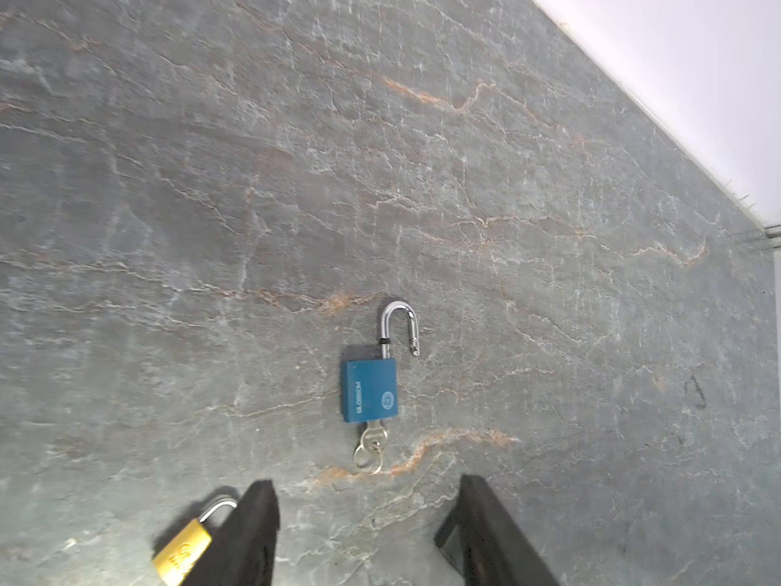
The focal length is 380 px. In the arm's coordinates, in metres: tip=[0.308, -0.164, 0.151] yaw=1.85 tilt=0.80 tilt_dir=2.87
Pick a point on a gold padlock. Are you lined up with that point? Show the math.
Gold padlock: at (176, 560)
Spot straight below the gripper: (241, 428)
Gap right in the image ≈ -0.030 m
Gap up in the image ≈ -0.054 m
Image right, in the arm's axes = (cos(yaw), sin(yaw)) = (cos(1.85), sin(1.85)) = (-0.276, 0.961)
Image up, in the arm's axes = (-sin(yaw), cos(yaw)) = (-0.961, -0.276)
Move = gap right × image right + gap up × image up = -0.030 × (-0.276, 0.961) + (-0.054) × (-0.961, -0.276) = (0.060, -0.014) m
Target = tip + move = (0.308, -0.164) + (0.060, -0.014) = (0.368, -0.178) m
Length of the move = √(0.060² + (-0.014)²) = 0.062 m
Lined up (within 0.02 m)? 0.062 ≥ 0.02, so no
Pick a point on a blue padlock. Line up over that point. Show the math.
Blue padlock: at (371, 384)
Spot straight below the gripper: (241, 428)
Gap right in the image ≈ 0.074 m
Gap up in the image ≈ 0.022 m
Image right, in the arm's axes = (cos(yaw), sin(yaw)) = (cos(1.85), sin(1.85)) = (-0.276, 0.961)
Image up, in the arm's axes = (-sin(yaw), cos(yaw)) = (-0.961, -0.276)
Move = gap right × image right + gap up × image up = 0.074 × (-0.276, 0.961) + 0.022 × (-0.961, -0.276) = (-0.042, 0.065) m
Target = tip + move = (0.308, -0.164) + (-0.042, 0.065) = (0.266, -0.099) m
Length of the move = √((-0.042)² + 0.065²) = 0.077 m
Already lined up (within 0.02 m)? 0.077 ≥ 0.02, so no
